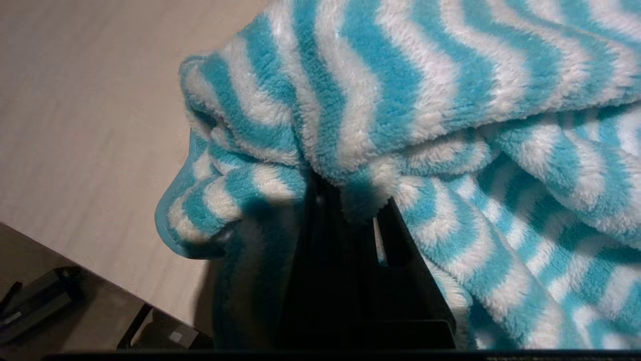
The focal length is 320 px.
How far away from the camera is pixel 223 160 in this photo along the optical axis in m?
0.113

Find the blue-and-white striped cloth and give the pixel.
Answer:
(425, 100)
